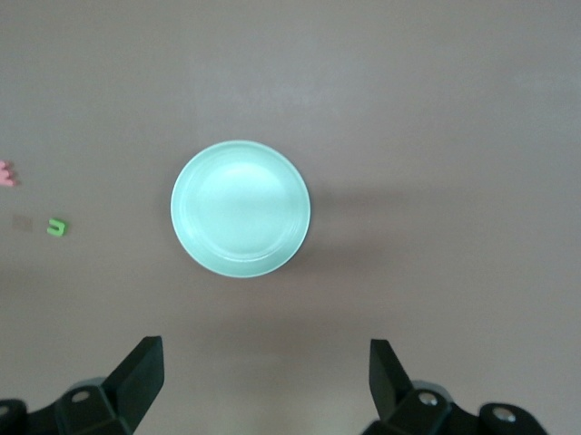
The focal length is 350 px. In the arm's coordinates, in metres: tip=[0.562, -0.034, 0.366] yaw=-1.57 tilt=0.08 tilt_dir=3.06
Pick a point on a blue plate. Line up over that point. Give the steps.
Blue plate: at (241, 204)
Where the gripper would land: (284, 212)
Gap right in the picture ≈ -0.063 m
Gap up in the picture ≈ 0.013 m
Picture right, in the arm's axes = (cos(yaw), sin(yaw)) = (cos(-1.57), sin(-1.57)) = (0.001, -1.000)
Picture up, in the arm's axes = (-sin(yaw), cos(yaw)) = (1.000, 0.001)
Move = gap right × picture right + gap up × picture up = -0.063 × (0.001, -1.000) + 0.013 × (1.000, 0.001) = (0.013, 0.063) m
New position = tip + move = (0.562, -0.034) + (0.013, 0.063) = (0.575, 0.029) m
Distance to move = √(0.013² + 0.063²) = 0.064 m
Lined up already (within 0.02 m)? 0.064 ≥ 0.02, so no
